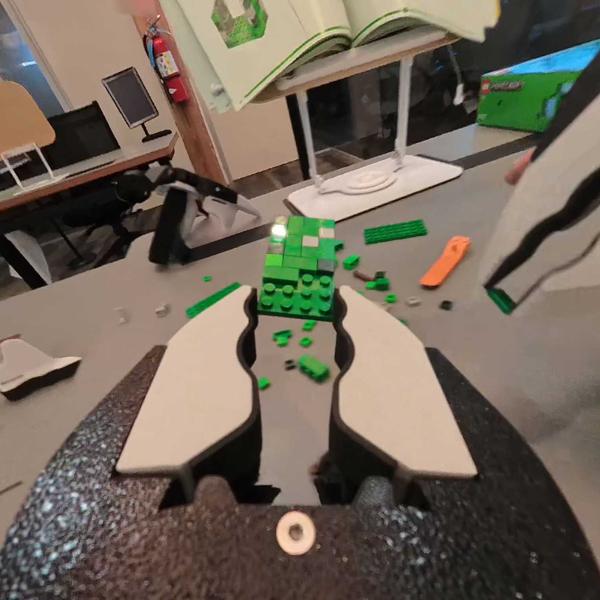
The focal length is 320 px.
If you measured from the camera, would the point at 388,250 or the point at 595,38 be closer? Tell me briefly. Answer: Going with the point at 388,250.
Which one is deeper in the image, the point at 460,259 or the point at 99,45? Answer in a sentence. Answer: I think the point at 99,45.
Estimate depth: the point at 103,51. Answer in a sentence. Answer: The camera is 9.4 ft from the point at 103,51.
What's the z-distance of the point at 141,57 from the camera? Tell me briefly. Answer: 9.6 ft, roughly.
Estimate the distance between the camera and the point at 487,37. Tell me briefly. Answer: Roughly 10.3 ft.
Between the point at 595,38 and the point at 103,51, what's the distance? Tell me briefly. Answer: 14.0 ft
